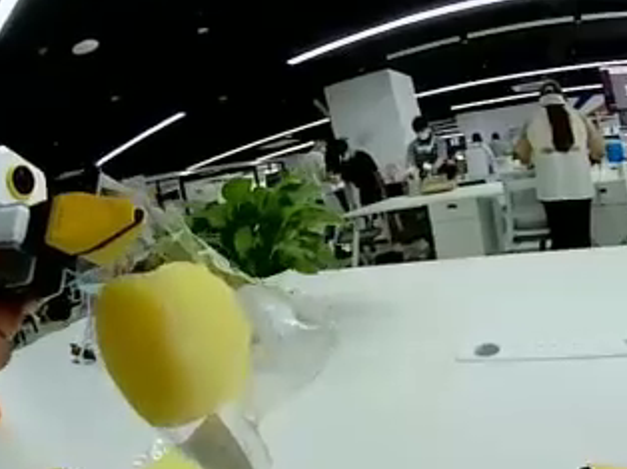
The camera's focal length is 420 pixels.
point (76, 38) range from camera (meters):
2.776
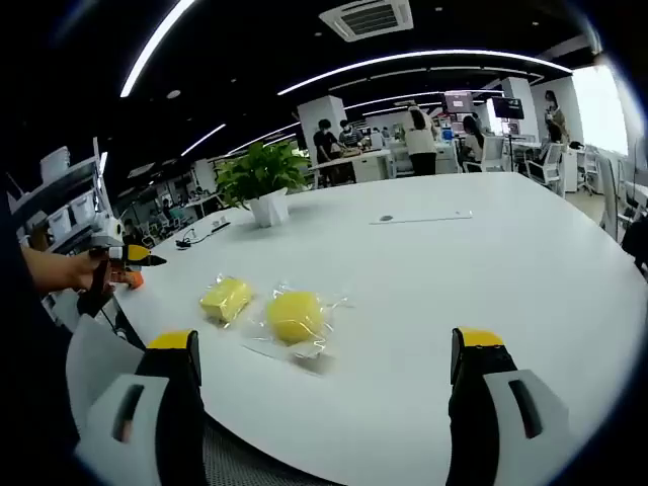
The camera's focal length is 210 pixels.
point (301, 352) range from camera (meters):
0.243
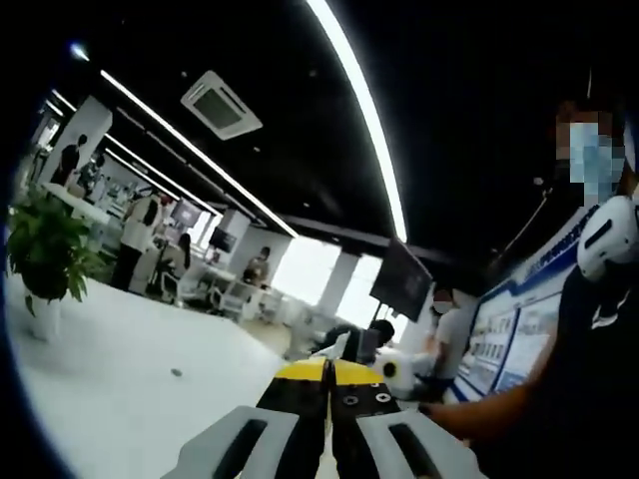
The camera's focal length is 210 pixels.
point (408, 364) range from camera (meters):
0.247
